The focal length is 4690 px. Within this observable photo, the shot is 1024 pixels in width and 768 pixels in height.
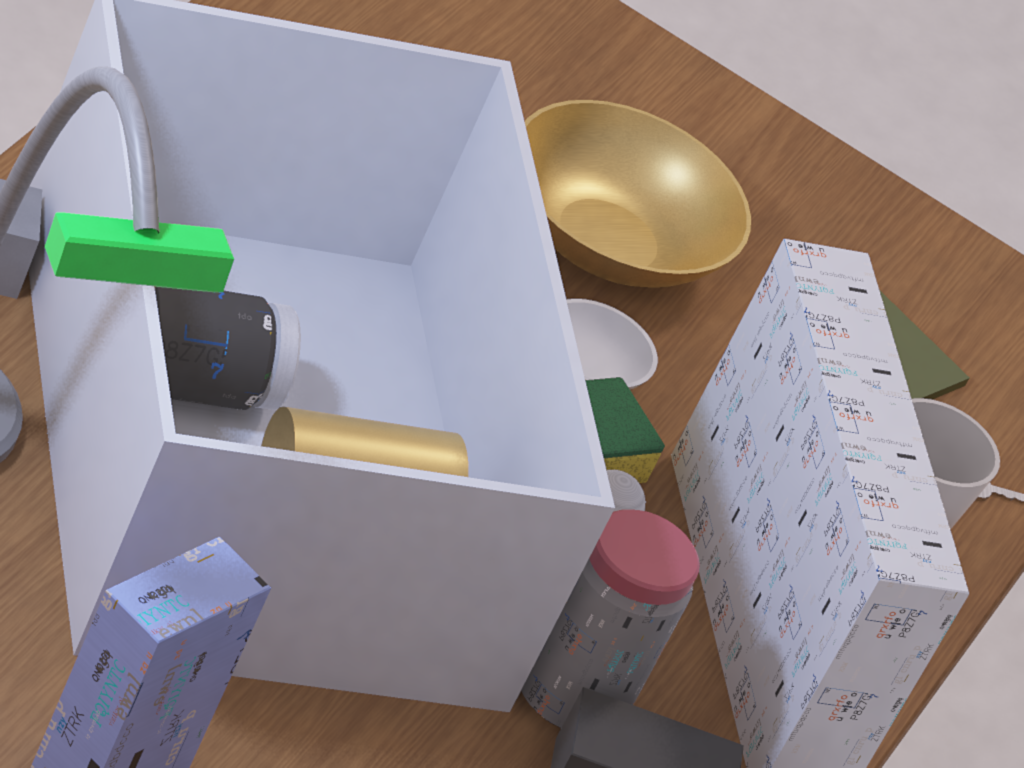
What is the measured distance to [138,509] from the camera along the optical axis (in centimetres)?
252.4

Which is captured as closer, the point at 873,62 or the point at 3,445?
the point at 3,445

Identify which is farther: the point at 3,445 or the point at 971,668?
the point at 971,668

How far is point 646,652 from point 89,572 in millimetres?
318

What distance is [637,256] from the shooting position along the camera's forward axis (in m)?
3.031

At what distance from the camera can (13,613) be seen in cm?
260.4

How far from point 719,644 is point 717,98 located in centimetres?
54.0

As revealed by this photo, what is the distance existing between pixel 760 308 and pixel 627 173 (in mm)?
295

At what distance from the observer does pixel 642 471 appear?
2863mm

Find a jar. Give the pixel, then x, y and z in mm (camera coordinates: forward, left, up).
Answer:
(228,348), at (2736, 165, 21)

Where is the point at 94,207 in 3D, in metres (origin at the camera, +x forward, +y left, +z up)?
(2.696, 0.240, 0.101)

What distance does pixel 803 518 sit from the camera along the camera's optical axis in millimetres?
2698

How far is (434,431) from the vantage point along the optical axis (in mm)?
2688

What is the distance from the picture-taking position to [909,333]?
3.068m

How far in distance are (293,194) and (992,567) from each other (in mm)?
495

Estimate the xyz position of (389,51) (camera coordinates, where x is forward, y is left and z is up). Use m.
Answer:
(2.818, 0.074, 0.200)

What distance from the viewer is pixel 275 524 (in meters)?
2.548

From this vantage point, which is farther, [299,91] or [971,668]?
[971,668]
